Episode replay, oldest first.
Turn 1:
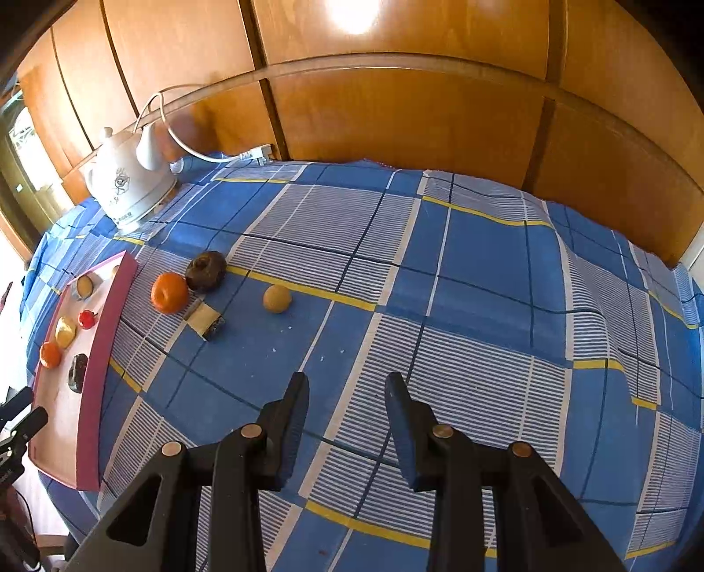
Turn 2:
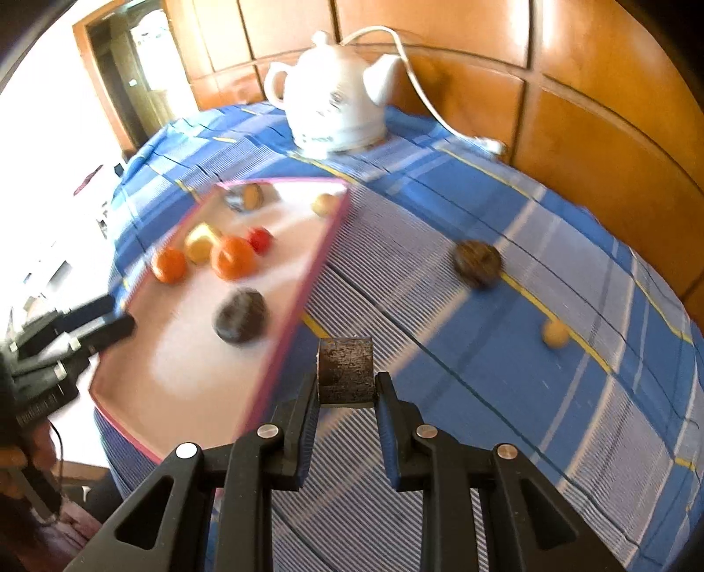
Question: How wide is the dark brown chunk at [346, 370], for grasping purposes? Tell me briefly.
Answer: 23 mm

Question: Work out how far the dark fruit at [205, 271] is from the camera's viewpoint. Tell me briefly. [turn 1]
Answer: About 236 mm.

